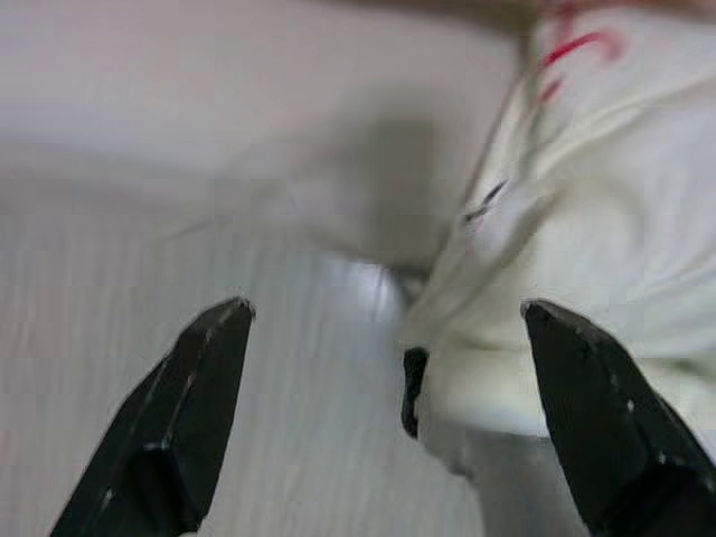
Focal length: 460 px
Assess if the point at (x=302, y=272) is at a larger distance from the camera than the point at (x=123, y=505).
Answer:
yes
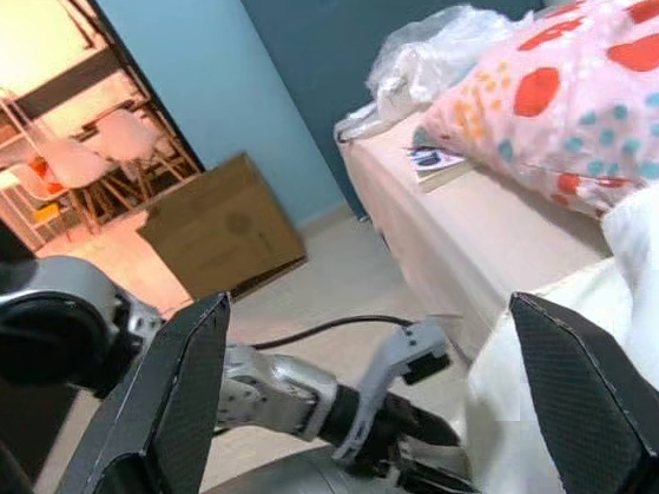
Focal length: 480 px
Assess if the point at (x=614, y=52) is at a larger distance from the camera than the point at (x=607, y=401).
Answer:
yes
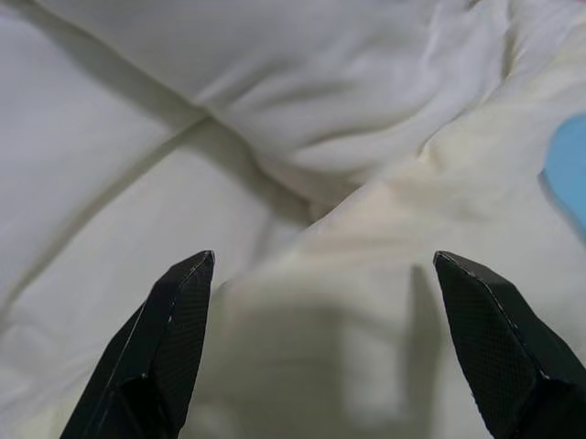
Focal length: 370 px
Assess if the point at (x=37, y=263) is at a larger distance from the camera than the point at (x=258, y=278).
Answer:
yes
